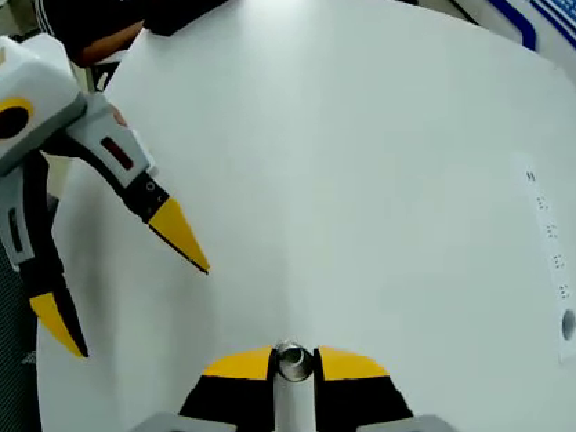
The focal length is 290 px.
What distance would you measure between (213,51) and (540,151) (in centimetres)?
52.8

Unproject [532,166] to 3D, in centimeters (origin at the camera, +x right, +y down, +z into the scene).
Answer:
(35.8, -7.2, 31.3)

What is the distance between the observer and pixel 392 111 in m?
0.322

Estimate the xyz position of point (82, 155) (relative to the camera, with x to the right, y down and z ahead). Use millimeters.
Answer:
(-125, -36, 142)

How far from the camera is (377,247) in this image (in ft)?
0.811

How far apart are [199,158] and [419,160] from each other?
0.756ft

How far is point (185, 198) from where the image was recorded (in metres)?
0.255

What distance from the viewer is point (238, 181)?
26.6 cm

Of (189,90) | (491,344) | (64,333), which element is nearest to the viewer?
(64,333)

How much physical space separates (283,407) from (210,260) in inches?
5.22

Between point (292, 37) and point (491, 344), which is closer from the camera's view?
point (491, 344)

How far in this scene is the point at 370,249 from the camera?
0.246 m

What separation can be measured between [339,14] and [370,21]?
5.9cm

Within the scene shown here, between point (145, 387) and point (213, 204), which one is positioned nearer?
point (145, 387)

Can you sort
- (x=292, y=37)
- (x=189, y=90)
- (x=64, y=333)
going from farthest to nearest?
(x=292, y=37)
(x=189, y=90)
(x=64, y=333)

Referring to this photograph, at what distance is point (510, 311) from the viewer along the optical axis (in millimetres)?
225

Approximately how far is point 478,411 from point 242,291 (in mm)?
249

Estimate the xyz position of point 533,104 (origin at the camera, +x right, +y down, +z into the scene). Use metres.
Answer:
(0.481, -0.219, 0.389)

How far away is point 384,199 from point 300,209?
0.082 m

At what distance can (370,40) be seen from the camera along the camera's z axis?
0.392 m

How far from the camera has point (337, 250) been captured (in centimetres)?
24.4

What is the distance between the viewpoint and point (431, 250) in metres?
0.249

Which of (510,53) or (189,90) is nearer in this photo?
(189,90)
